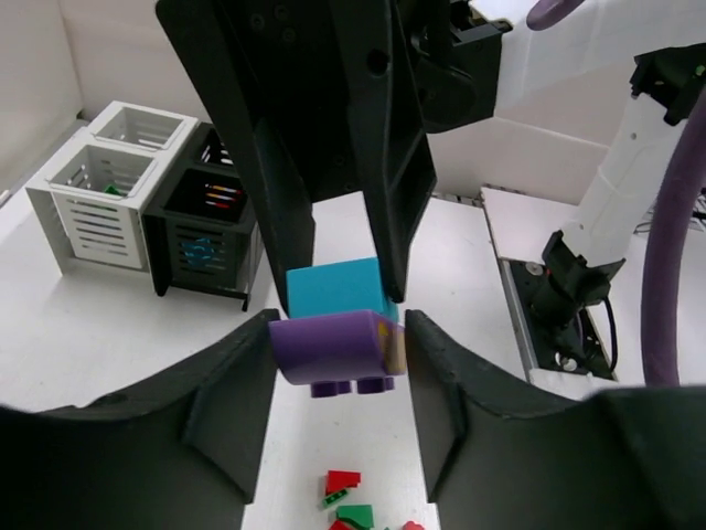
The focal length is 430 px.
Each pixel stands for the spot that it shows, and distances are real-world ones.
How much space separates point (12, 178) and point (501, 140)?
0.768 meters

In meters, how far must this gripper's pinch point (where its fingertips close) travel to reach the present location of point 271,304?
0.404

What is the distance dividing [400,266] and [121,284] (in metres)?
0.467

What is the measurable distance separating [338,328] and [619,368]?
0.603 m

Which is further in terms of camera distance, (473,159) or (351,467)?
(473,159)

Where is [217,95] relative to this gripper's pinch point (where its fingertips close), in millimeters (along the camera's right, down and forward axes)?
(-44, -79, 4)

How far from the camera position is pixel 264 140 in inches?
6.38

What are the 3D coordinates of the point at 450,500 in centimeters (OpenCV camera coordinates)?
(1.8, 4.3, 8.0)

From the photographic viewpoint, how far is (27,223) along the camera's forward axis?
54.0cm

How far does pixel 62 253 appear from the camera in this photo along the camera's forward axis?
485mm

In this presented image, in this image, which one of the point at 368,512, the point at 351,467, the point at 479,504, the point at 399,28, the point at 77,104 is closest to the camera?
the point at 479,504

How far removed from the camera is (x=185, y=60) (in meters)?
0.152

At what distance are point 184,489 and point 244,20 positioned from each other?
153 millimetres

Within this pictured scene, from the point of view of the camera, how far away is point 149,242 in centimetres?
45.0

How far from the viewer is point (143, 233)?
44.2 cm

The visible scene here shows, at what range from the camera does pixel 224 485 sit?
0.290 feet

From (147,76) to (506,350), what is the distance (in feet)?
2.319

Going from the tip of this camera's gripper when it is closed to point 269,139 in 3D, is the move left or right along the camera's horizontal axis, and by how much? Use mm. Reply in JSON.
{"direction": "left", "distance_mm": 28}

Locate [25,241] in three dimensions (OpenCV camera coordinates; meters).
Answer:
(-0.403, -0.036, 0.521)

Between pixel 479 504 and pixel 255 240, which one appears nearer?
pixel 479 504

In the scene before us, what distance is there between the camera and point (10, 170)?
598mm

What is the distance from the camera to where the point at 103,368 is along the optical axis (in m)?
0.438

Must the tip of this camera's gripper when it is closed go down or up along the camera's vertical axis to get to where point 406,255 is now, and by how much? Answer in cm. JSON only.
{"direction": "up", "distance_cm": 2.2}

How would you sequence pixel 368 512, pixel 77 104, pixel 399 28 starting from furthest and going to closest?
pixel 77 104 > pixel 368 512 > pixel 399 28

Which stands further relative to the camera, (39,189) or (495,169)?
(495,169)

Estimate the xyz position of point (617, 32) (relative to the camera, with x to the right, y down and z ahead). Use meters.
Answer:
(0.168, -0.154, 0.275)

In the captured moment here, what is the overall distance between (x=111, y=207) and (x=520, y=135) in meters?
0.652
